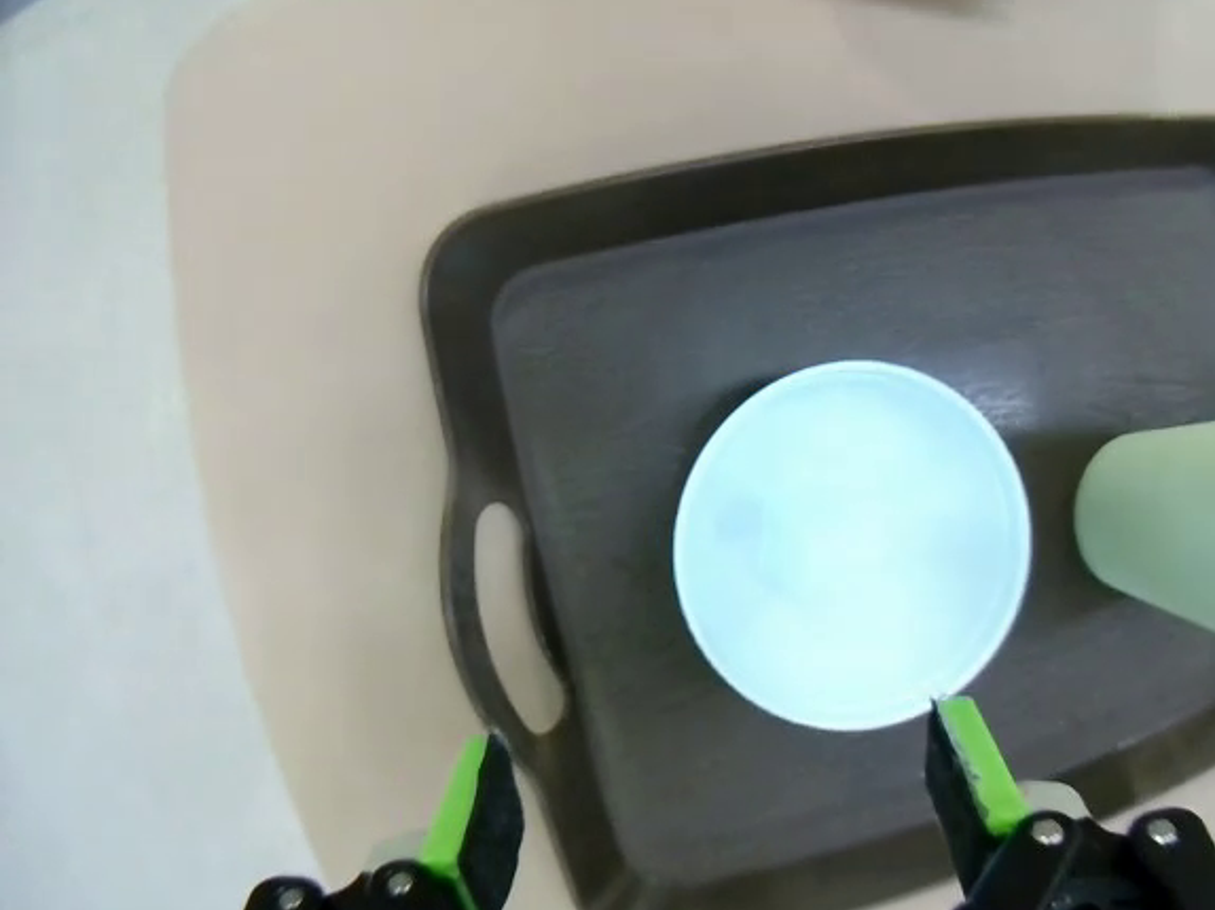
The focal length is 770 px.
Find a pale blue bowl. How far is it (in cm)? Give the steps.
Location: (854, 530)
Endpoints: (851, 362), (851, 729)
Size in the image = 729 − 362 = 367 px
Real size ≈ 13.4 cm
Depth = focal length × real size ÷ size in the image = 770 × 13.4 ÷ 367 = 28.1 cm
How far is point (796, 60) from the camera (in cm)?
28.2
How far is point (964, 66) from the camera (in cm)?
29.2
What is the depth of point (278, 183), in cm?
25.5
